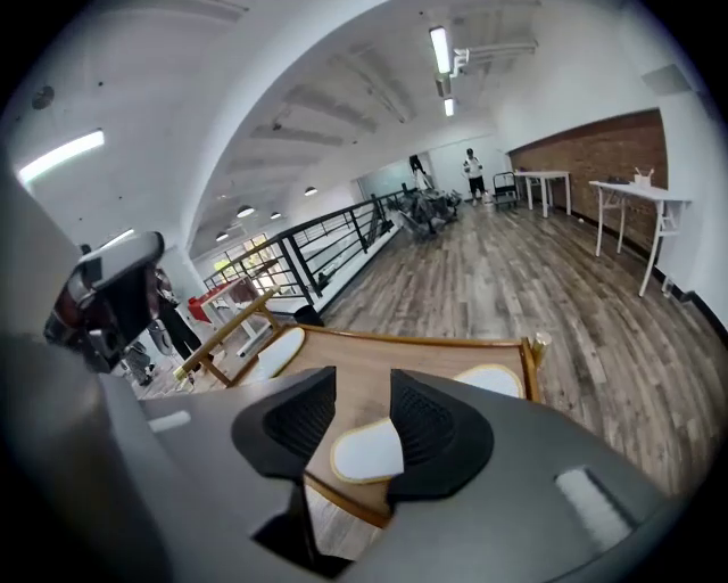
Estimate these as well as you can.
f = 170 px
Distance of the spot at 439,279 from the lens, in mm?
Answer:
1710 millimetres, roughly.
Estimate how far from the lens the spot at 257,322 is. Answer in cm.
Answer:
240.4 centimetres, roughly.
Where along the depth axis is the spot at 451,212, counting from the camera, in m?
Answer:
Estimated at 3.368 metres.
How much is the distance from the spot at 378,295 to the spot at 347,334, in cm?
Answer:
~148.6 centimetres
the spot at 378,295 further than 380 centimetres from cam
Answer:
Nope
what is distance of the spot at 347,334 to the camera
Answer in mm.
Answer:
Depth: 412 millimetres.
